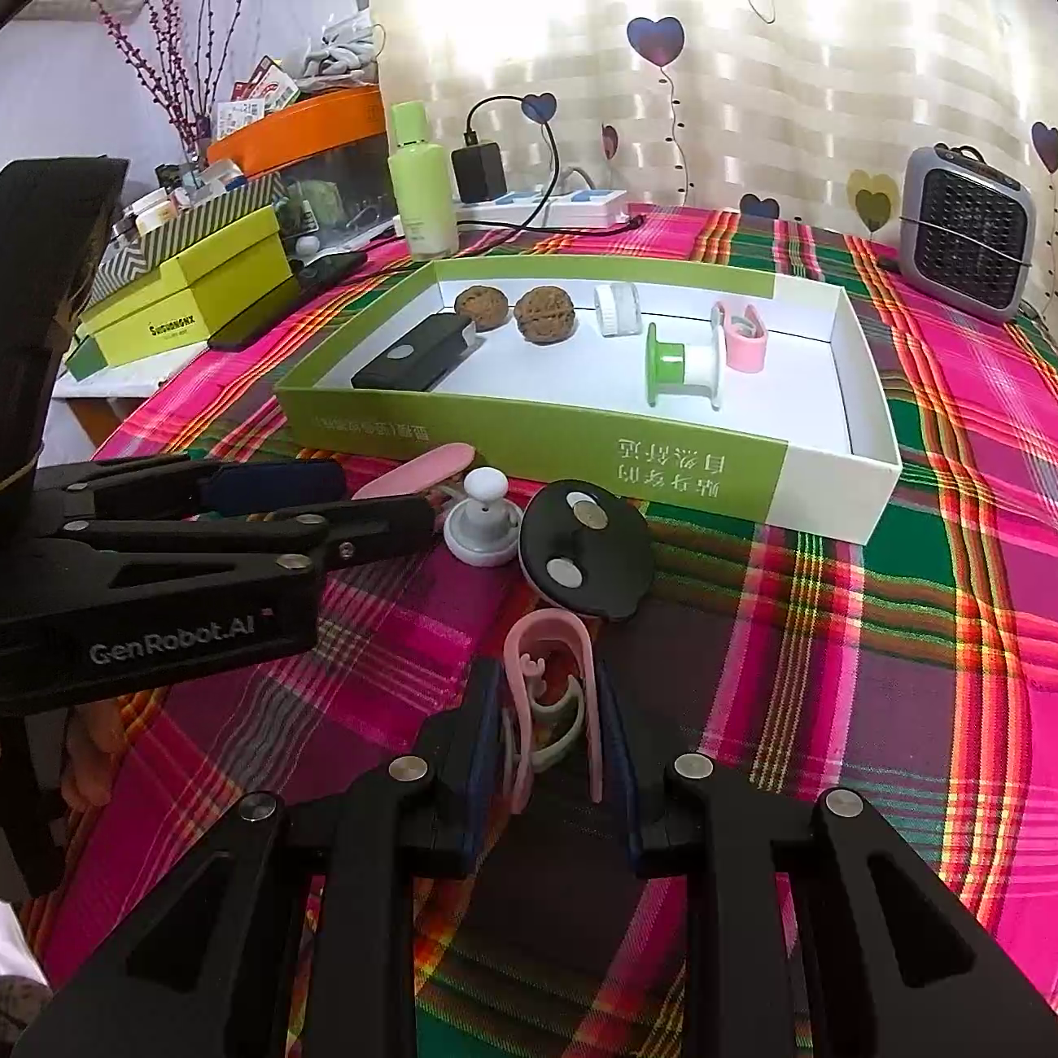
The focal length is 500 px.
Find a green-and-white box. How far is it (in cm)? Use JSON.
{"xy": [531, 428], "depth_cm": 15.6}
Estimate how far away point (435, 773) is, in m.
0.075
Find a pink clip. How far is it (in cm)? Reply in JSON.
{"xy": [552, 660], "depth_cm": 12.6}
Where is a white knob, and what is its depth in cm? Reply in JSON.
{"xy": [484, 526], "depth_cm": 14.4}
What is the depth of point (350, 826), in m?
0.062
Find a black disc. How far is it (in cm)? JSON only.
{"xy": [586, 550], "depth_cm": 13.5}
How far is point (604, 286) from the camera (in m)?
0.221
